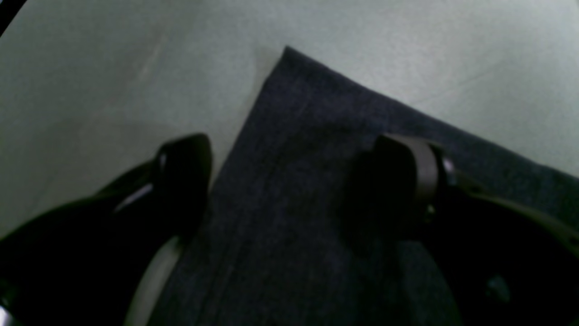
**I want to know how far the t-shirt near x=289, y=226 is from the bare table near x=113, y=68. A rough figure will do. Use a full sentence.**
The direct distance between the t-shirt near x=289, y=226 and the bare table near x=113, y=68 works out to 12 cm.

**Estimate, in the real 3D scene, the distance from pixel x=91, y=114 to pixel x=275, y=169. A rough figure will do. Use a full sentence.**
A string stretched from pixel x=91, y=114 to pixel x=275, y=169 would measure 10 cm.

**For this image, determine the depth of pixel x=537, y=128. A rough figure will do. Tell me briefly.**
The depth at pixel x=537, y=128 is 13 cm.

